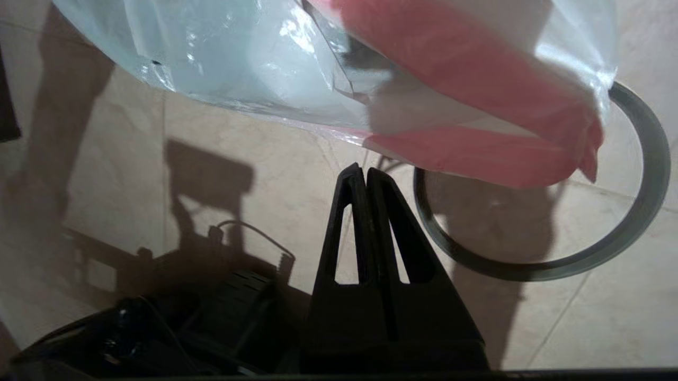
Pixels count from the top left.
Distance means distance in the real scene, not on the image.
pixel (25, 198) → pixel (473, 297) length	82.5 centimeters
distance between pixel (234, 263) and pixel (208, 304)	10.8 centimeters
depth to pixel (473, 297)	46.9 centimeters
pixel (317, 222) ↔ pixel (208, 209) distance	18.1 centimeters
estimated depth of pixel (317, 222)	49.7 centimeters
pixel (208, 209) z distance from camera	54.4 centimeters
